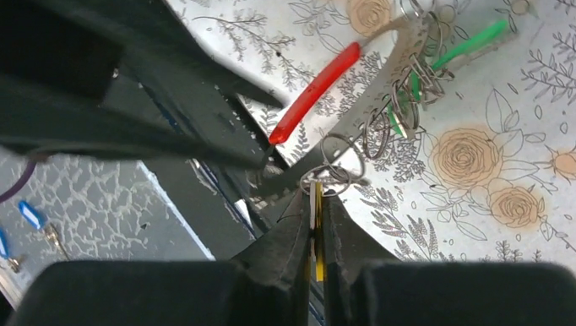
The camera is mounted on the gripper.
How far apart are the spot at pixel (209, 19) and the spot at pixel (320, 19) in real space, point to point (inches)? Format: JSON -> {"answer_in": 3.6}
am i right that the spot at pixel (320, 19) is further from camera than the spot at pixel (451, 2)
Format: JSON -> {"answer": true}
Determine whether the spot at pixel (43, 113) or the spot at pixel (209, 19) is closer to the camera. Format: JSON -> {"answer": "spot at pixel (43, 113)"}
